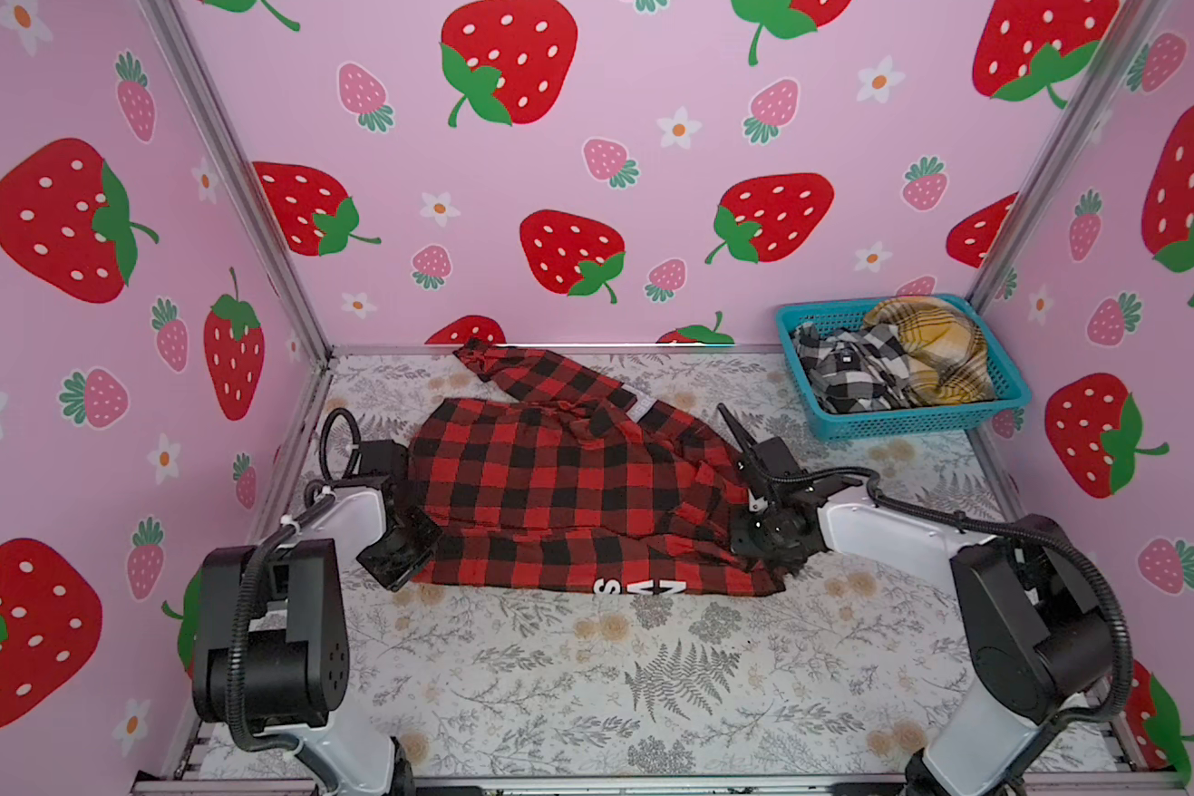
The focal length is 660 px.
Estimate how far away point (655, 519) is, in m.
0.99
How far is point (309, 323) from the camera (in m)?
1.20
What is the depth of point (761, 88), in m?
0.91
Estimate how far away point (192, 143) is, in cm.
91.1
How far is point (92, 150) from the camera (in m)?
0.72
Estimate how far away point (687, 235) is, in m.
1.09
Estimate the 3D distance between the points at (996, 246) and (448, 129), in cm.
89.3
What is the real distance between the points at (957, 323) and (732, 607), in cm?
61.1
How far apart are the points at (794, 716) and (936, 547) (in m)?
0.40
